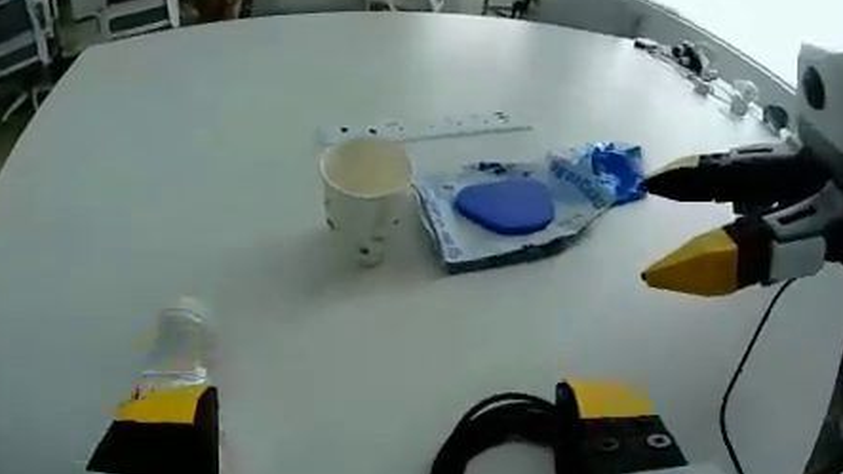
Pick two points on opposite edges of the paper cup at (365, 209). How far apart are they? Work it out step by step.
Actual size ≈ 9.7 cm
Endpoints: (365, 139), (365, 265)
Size in the image = 265 − 139 = 126 px
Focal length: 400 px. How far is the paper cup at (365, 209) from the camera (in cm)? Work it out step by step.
Distance = focal length × actual size / size in the image = 400 × 9.7 / 126 = 30.8 cm
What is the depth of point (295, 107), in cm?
50.2
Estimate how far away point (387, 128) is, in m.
0.481
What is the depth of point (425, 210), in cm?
33.9
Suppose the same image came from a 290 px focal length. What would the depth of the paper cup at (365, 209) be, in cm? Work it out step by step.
Distance = focal length × actual size / size in the image = 290 × 9.7 / 126 = 22.3 cm
